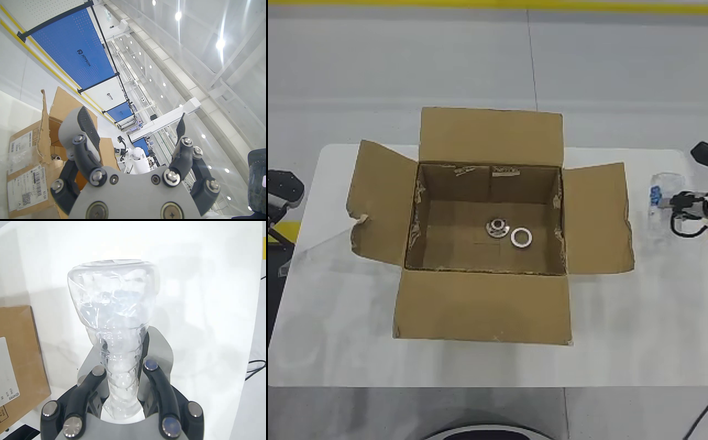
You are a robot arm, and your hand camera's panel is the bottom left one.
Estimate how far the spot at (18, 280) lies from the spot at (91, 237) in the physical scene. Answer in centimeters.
20.4 cm.

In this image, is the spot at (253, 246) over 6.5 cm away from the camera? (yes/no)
Yes.

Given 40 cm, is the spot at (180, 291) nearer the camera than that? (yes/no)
Yes.

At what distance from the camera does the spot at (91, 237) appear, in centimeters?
20.3 cm.

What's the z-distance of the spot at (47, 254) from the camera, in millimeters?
236 mm.

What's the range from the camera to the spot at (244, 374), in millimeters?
181 mm.

